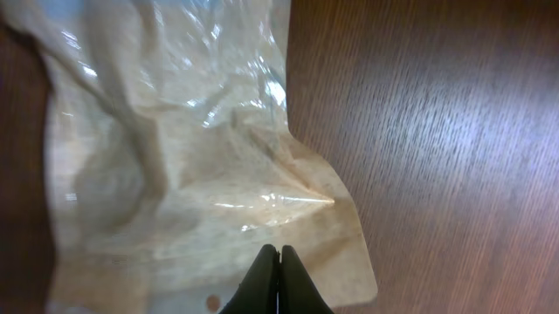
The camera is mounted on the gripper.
When the surface at <44, 119> and the surface at <424, 101> are compared by camera distance, the farther is the surface at <424, 101>.
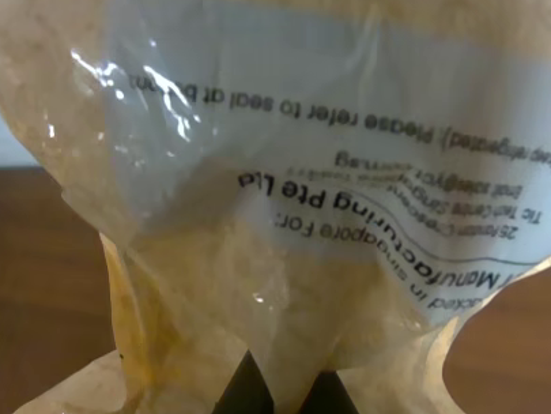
When the surface at <91, 343> and the surface at <227, 399> are compared by camera distance, the farther is the surface at <91, 343>.
